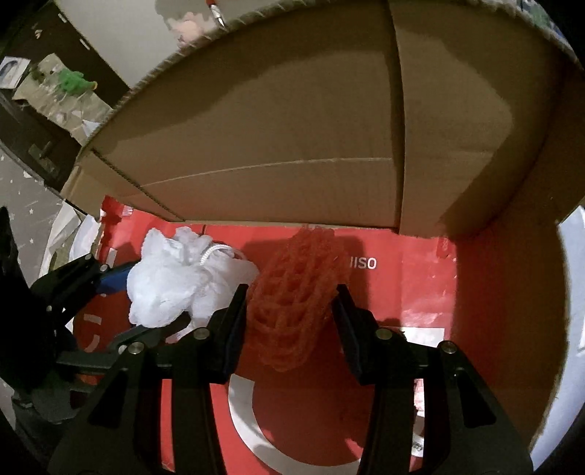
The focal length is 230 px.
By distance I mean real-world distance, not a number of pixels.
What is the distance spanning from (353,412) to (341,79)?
170 millimetres

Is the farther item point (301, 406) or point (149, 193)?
point (149, 193)

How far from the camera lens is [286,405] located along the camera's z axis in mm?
120

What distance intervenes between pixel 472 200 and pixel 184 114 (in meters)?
0.147

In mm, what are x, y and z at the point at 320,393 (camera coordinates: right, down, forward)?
(19, 103, 118)

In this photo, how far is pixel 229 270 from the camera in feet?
0.468

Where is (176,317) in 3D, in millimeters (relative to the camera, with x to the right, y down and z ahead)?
(-69, 50, 117)

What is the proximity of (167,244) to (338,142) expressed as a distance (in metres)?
0.124

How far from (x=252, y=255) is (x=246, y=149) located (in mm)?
95

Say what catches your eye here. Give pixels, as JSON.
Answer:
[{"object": "red-orange foam net", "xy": [293, 296]}]

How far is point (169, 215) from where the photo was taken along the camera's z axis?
22.1 cm

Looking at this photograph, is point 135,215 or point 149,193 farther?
point 135,215

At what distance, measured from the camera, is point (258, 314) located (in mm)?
96

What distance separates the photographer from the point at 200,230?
0.213m

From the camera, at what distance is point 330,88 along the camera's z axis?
64 millimetres

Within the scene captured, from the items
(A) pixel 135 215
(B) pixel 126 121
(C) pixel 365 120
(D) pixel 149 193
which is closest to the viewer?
(C) pixel 365 120

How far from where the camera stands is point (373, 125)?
7.2 centimetres

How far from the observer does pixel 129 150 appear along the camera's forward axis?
11.9 centimetres
